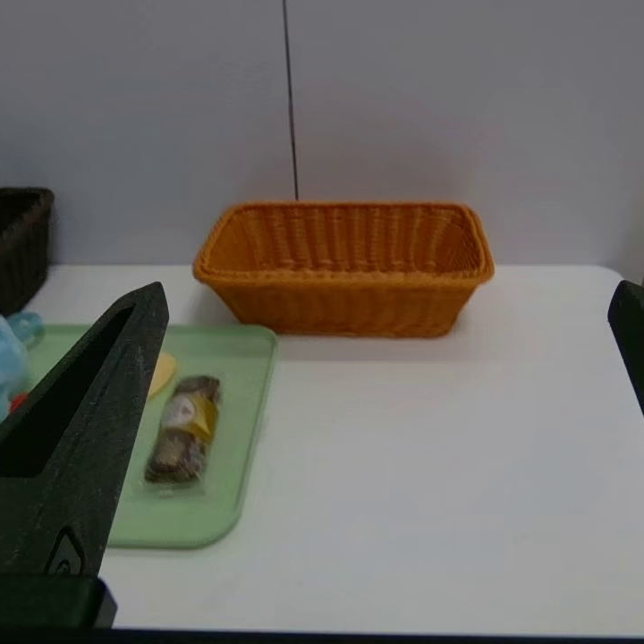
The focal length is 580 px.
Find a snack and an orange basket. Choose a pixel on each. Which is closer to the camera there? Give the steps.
Snack: pixel (178, 457), depth ≈ 43.0 cm
Orange basket: pixel (377, 289), depth ≈ 54.0 cm
Compare the depths: 43.0 < 54.0
Answer: snack
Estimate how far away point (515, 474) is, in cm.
45.1
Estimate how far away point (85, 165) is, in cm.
69.4
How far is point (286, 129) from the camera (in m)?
0.660
